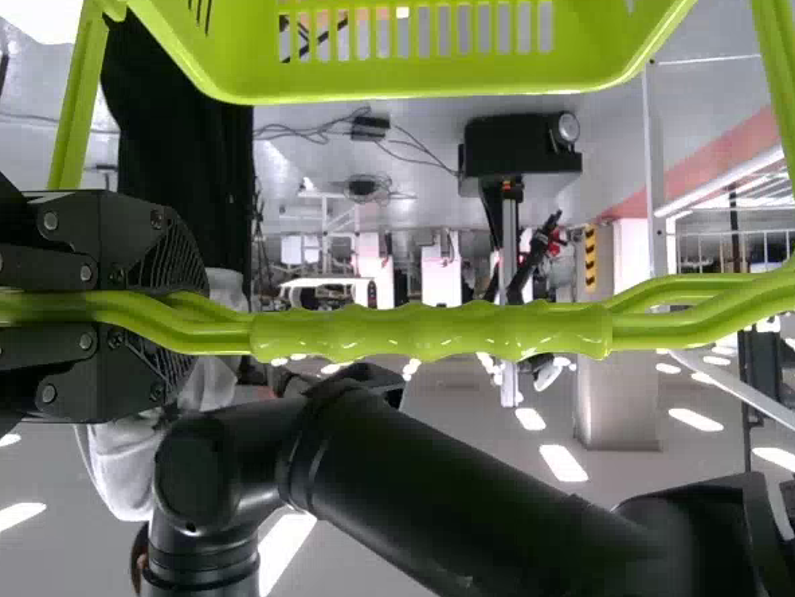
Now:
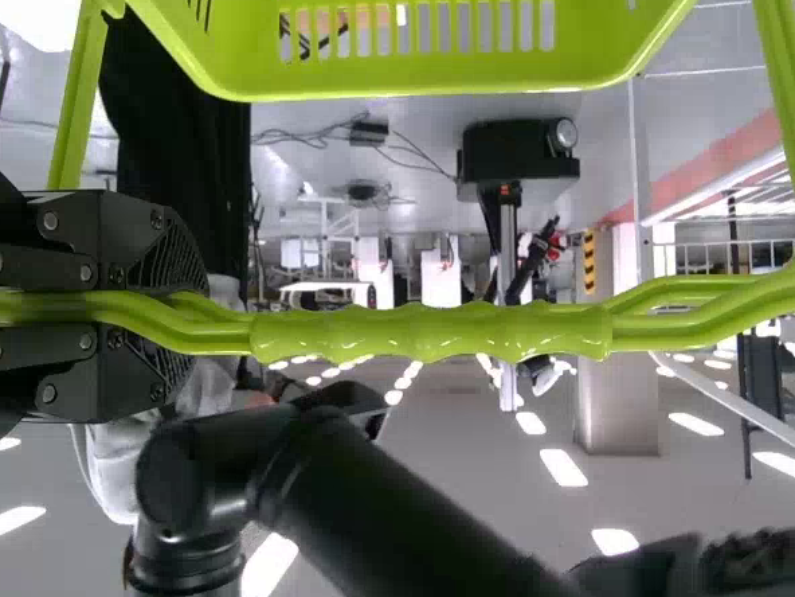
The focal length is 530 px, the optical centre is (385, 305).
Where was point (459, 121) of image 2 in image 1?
[461, 116]
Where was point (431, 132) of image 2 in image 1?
[433, 126]
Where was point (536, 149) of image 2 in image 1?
[538, 144]
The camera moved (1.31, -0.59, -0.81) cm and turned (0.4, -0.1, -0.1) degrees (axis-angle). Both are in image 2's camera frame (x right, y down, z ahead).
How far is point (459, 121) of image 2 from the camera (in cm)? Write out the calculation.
In image 1: (461, 116)
Lens distortion: small
Without the rotation = (461, 116) rotated by (-0.4, 0.1, 0.1) degrees = (462, 120)
Disparity in x = 462 − 459 = 3 px, too small to triangulate
Estimated depth ≈ 263.6 cm
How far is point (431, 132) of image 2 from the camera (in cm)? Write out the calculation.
In image 1: (433, 126)
Lens distortion: small
Without the rotation = (433, 126) rotated by (-0.4, 0.1, 0.1) degrees = (434, 130)
Disparity in x = 434 − 431 = 3 px, too small to triangulate
Estimated depth ≈ 278.8 cm
